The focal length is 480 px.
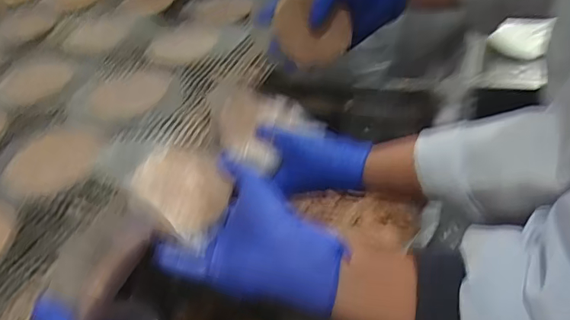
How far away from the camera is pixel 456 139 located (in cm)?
42.2

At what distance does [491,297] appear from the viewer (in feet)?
1.002

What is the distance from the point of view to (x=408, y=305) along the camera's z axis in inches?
12.44

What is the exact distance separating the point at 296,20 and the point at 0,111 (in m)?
0.337

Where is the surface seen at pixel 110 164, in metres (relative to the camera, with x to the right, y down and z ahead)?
(-0.152, 0.004, 0.420)

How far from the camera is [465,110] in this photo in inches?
29.35

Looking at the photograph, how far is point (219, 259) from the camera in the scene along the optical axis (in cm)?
36.0

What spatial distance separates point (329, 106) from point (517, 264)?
22.42 inches

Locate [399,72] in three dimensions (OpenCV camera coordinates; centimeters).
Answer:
(24.8, -19.0, 104.5)

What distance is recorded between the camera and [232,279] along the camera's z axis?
1.127 feet

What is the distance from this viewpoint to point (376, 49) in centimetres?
94.3

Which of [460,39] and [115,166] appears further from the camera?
[460,39]

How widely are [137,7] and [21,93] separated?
27.6 centimetres

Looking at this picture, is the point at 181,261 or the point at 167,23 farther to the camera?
the point at 167,23

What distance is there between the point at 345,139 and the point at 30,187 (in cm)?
29.6

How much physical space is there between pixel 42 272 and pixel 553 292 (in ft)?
1.125

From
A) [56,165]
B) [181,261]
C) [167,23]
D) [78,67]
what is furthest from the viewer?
[167,23]

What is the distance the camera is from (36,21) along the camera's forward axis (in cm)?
70.8

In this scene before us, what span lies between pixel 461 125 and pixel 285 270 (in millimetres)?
214

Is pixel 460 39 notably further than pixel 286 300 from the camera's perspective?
Yes

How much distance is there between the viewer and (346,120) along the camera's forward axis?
0.827 meters

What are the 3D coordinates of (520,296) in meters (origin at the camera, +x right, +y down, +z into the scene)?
(0.146, 0.085, 0.300)

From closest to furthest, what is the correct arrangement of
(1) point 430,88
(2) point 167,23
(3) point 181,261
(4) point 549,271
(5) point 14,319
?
(4) point 549,271, (5) point 14,319, (3) point 181,261, (2) point 167,23, (1) point 430,88
